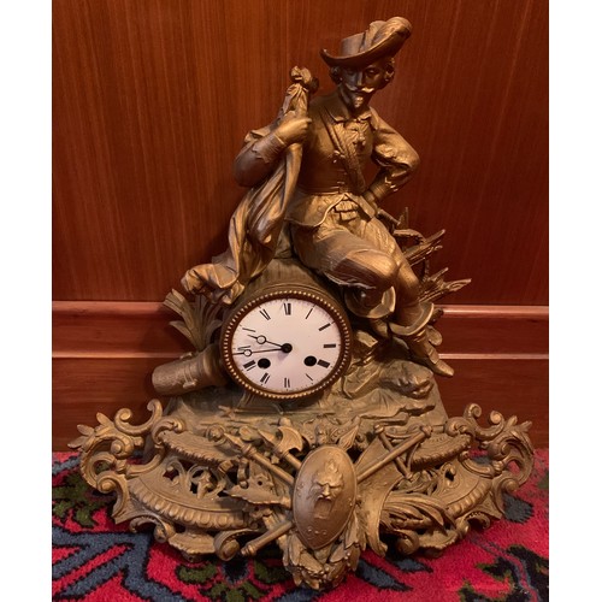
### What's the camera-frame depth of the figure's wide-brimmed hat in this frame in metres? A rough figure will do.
0.56 metres

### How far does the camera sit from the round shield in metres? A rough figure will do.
0.58 metres

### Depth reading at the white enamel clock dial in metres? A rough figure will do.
0.63 metres

